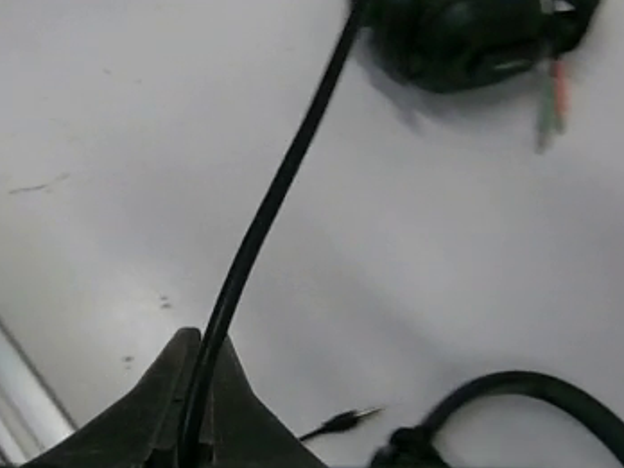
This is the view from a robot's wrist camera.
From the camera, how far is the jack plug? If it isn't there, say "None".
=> 38 cm
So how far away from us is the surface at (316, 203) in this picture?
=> 45 cm
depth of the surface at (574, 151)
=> 47 cm
